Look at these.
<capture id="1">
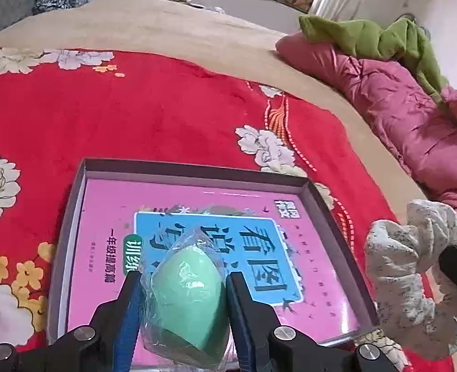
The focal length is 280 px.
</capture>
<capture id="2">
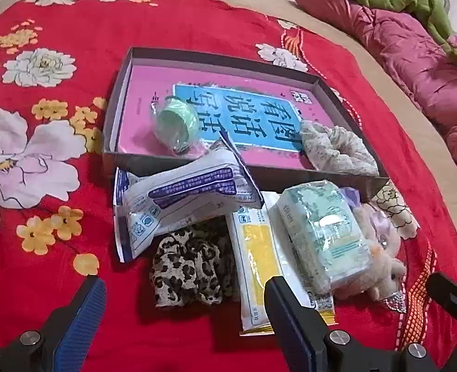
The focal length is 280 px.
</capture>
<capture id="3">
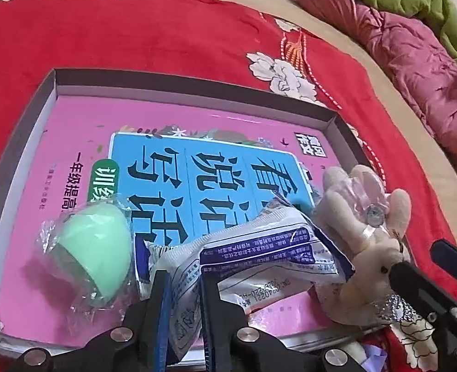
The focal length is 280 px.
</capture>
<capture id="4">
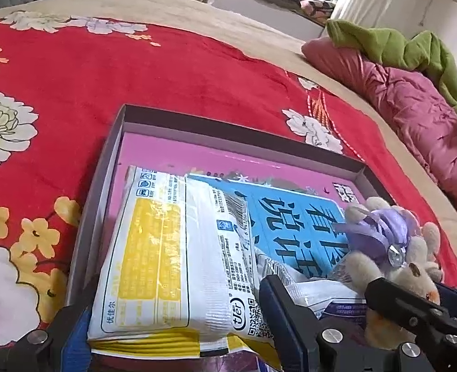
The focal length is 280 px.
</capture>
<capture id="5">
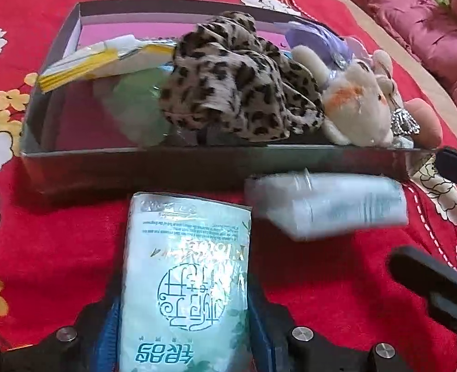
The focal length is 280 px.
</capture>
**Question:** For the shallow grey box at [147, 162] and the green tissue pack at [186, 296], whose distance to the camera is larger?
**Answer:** The shallow grey box.

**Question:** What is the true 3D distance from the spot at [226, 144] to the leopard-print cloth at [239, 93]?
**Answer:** 3.3 cm.

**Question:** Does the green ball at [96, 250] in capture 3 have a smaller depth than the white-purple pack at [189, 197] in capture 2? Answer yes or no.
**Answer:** Yes.

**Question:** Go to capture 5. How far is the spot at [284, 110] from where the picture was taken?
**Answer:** 12.9 cm.

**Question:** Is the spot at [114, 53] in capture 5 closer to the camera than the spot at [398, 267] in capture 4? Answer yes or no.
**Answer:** Yes.

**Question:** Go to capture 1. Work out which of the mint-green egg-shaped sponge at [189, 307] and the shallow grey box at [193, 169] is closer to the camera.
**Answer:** The mint-green egg-shaped sponge.

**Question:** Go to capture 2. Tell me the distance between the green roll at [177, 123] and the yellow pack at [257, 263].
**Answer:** 14.1 cm.

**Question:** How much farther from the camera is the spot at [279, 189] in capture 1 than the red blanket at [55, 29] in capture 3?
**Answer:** 12.9 cm.

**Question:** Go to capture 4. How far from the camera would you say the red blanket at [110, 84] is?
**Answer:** 29.7 cm.

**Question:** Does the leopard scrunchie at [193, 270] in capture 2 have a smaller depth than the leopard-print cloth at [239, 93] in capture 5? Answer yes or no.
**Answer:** No.

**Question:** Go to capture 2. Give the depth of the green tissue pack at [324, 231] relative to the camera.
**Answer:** 18.9 cm.

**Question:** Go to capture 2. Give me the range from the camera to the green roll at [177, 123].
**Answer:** 24.7 cm.

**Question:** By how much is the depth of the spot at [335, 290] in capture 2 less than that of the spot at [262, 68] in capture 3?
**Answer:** 14.2 cm.

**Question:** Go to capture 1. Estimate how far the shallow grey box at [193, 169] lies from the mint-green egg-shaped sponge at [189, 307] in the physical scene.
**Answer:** 25.3 cm.

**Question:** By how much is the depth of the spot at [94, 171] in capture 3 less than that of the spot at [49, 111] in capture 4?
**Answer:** 3.5 cm.

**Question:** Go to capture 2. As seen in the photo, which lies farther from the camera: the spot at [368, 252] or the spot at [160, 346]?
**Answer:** The spot at [368, 252].

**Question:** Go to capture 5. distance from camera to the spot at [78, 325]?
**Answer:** 7.3 cm.

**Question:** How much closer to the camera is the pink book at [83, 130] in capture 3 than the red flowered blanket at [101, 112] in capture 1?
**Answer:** 18.5 cm.

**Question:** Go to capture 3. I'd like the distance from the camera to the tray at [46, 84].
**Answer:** 19.1 cm.

